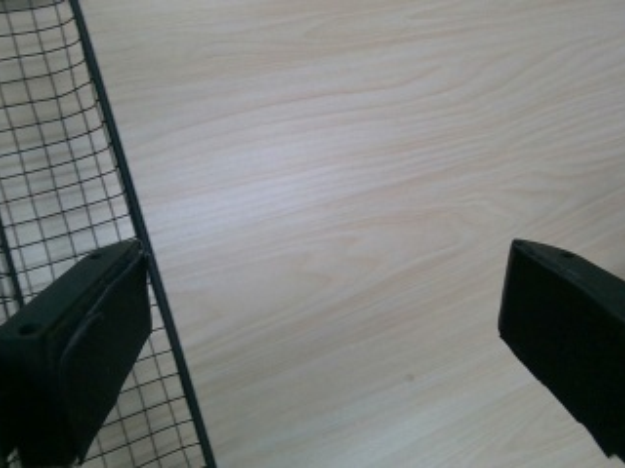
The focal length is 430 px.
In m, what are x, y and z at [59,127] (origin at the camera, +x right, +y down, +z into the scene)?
(-0.164, -0.069, 0.262)

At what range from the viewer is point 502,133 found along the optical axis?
1.234 ft

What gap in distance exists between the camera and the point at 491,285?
0.349m

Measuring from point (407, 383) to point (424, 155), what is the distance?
0.580 feet

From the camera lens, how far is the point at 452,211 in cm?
34.7

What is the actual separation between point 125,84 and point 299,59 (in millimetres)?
129

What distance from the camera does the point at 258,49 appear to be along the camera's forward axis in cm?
31.4

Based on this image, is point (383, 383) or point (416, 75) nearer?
point (383, 383)

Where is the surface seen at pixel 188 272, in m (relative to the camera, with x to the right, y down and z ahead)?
(-0.082, 0.025, 0.275)

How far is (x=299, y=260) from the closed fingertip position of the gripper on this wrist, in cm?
18.7

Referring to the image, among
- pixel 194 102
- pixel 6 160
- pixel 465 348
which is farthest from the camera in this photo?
pixel 465 348

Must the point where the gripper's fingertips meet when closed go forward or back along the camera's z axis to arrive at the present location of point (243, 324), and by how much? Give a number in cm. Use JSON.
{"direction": "forward", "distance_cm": 16.8}

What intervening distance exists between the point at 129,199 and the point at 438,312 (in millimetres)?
250

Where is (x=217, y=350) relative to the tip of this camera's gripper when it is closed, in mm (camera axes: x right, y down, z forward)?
(-64, 69, 160)

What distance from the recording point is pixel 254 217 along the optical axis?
11.60 inches

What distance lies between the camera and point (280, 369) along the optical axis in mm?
285

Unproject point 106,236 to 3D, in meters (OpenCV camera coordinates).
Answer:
(-0.132, 0.002, 0.263)

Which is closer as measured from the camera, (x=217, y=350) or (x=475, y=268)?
(x=217, y=350)

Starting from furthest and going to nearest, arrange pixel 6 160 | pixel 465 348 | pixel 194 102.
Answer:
pixel 465 348 → pixel 194 102 → pixel 6 160

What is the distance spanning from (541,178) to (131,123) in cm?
33.9

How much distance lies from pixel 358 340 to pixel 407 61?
229 mm

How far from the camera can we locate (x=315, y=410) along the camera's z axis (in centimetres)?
28.9

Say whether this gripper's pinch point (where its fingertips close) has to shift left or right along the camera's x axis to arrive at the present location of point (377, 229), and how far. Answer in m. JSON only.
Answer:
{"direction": "right", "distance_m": 0.047}

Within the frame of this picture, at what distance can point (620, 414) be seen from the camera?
6.9 cm

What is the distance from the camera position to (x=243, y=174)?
296 mm

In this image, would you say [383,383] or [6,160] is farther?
[383,383]

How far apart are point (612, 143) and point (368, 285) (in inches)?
11.42
